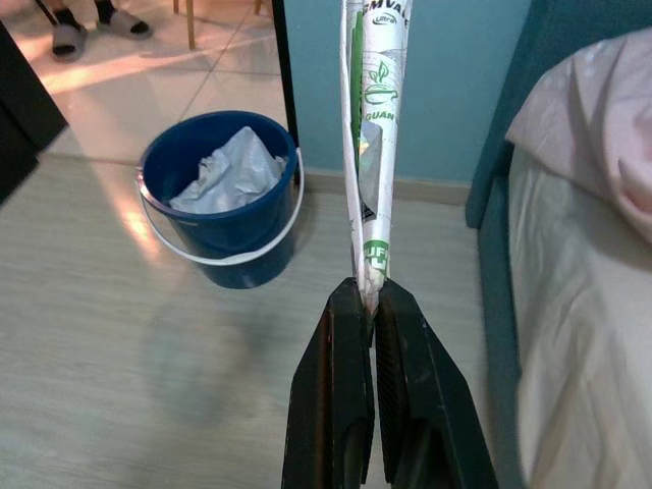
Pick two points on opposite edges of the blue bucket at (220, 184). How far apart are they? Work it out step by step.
True span ≈ 36.1 cm
Edge pixels: (210, 278), (229, 111)
Apparent span = √((229 − 210)² + (278 − 111)²) = 168 px
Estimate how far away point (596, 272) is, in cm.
44.4
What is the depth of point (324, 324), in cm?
8.4
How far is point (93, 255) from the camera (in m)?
1.03
